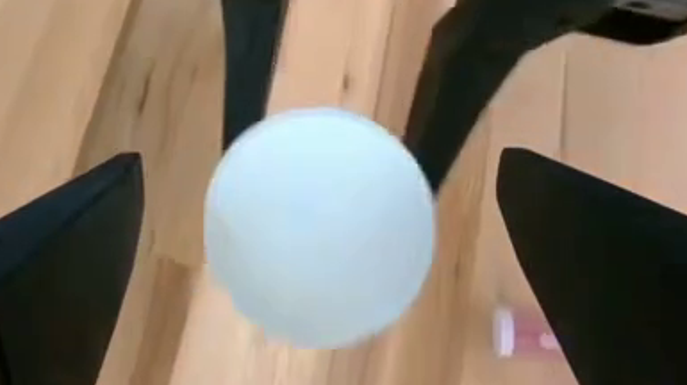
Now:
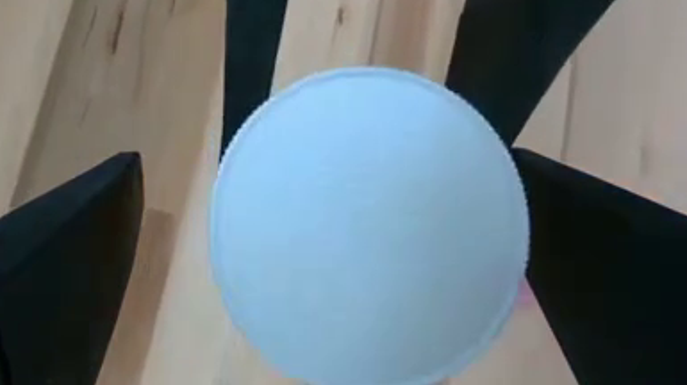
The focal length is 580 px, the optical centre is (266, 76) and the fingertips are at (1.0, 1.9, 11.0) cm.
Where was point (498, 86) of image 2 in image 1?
[434, 126]
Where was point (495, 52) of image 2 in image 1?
[431, 99]
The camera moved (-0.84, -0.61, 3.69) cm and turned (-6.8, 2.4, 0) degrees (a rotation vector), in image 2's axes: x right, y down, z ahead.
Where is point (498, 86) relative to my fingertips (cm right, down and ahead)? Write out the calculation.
Same point in image 1: (434, 126)
Lens distortion: small
Corrected for the turn = (434, 126) rotated by (6.8, -2.4, 0) degrees = (407, 57)
Disparity in x = 407 − 498 = -91 px
Pixels from centre = 407 − 266 = 141 px
Depth = (focal length × move right − pixels from centre × move ahead) ÷ disparity = (580 × (-0.84) − 141 × 3.69) ÷ (-91) = (-487.2 − 520.29) ÷ (-91) = -1007.49 ÷ (-91) = 11.1 cm
Right of the camera = (x − centre x) × depth ÷ focal length = (498 − 266) × 11.1 ÷ 580 = 4.4 cm
Down from the camera = (y − centre y) × depth ÷ focal length = (86 − 76) × 11.1 ÷ 580 = 0.2 cm
Offset = (right, down, depth) − fingertips = (4.4, 0.2, 11.1) − (1.0, 1.9, 11.0) = (3.4, -1.7, 0.1) cm
Between the fingers? maybe
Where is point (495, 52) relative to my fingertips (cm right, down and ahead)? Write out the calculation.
Same point in image 1: (431, 99)
Lens distortion: small
Corrected for the turn = (431, 99) rotated by (6.8, -2.4, 0) degrees = (405, 30)
Disparity in x = 405 − 495 = -90 px
Pixels from centre = 405 − 266 = 139 px
Depth = (focal length × move right − pixels from centre × move ahead) ÷ disparity = (580 × (-0.84) − 139 × 3.69) ÷ (-90) = (-487.2 − 512.91) ÷ (-90) = -1000.11 ÷ (-90) = 11.1 cm
Right of the camera = (x − centre x) × depth ÷ focal length = (495 − 266) × 11.1 ÷ 580 = 4.4 cm
Down from the camera = (y − centre y) × depth ÷ focal length = (52 − 76) × 11.1 ÷ 580 = -0.5 cm
Offset = (right, down, depth) − fingertips = (4.4, -0.5, 11.1) − (1.0, 1.9, 11.0) = (3.4, -2.4, 0.1) cm
Between the fingers? no
